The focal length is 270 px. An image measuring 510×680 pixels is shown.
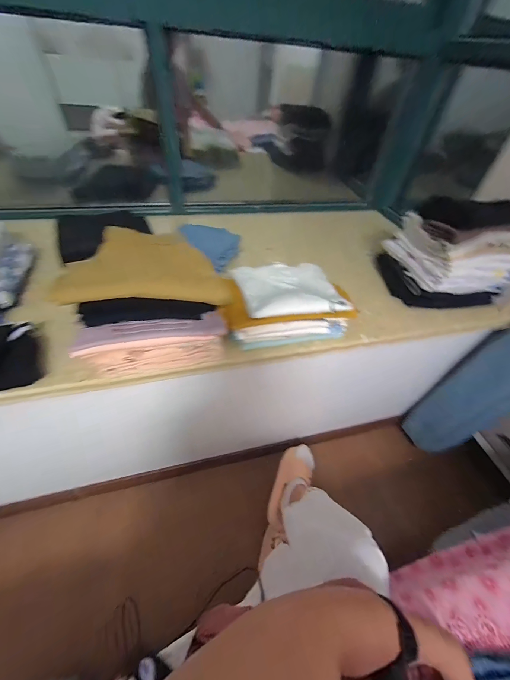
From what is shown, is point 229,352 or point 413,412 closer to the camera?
point 229,352

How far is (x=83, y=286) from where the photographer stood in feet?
1.45

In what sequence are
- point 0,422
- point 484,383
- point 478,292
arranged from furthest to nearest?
point 484,383 > point 0,422 > point 478,292

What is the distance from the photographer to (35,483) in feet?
3.57

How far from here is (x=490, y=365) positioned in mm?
1132

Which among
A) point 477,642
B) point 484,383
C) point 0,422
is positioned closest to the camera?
point 477,642

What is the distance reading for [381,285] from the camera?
86.5 centimetres

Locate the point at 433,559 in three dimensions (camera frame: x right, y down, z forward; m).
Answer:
(0.428, 0.526, 0.655)

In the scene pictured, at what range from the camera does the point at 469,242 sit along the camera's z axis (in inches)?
25.30

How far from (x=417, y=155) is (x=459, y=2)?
409mm

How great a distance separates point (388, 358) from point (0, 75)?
2.23 metres

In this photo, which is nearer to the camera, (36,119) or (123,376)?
(123,376)

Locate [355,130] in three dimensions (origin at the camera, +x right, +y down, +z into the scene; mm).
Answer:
(511, -1069, 1394)

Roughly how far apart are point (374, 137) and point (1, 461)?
2.09 meters

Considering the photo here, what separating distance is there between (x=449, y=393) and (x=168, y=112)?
1575 mm

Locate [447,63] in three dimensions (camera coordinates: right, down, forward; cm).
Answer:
(66.8, -95.8, 95.0)

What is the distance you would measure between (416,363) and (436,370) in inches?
3.29

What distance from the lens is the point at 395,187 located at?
1.28m

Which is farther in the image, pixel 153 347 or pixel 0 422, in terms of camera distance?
pixel 0 422

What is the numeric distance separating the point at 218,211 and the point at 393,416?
1.18 metres

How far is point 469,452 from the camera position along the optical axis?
112.5 cm

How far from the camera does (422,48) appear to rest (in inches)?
40.21

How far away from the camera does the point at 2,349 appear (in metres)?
0.63
